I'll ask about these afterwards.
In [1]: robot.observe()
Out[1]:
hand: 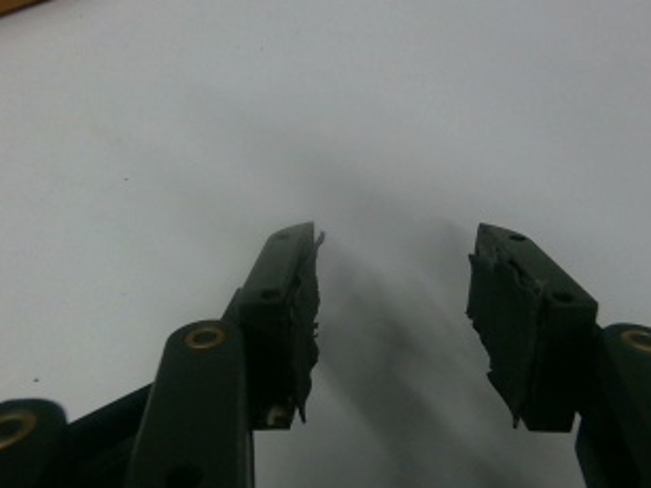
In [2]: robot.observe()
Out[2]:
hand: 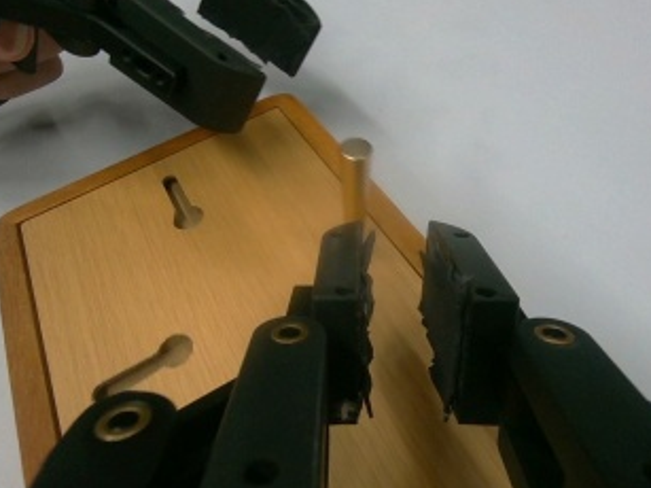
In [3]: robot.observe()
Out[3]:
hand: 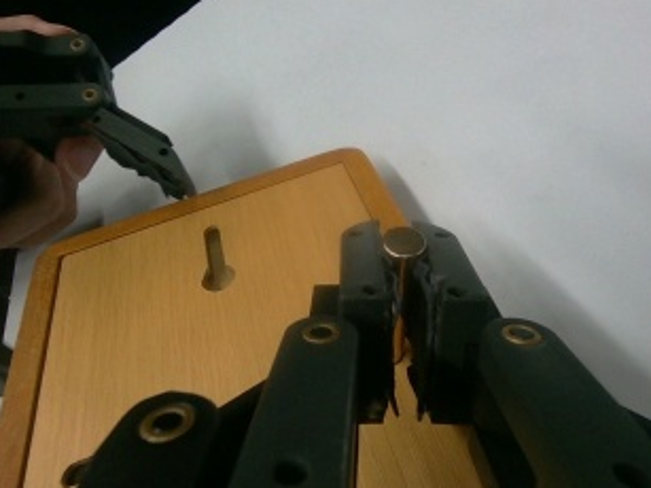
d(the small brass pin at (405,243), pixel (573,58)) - 0.13 metres
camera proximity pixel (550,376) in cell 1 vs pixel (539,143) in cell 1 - pixel (550,376) in cell 1
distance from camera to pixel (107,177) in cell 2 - 0.18 metres
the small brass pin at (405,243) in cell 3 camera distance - 0.08 metres
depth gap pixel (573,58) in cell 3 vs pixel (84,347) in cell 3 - 0.03 metres
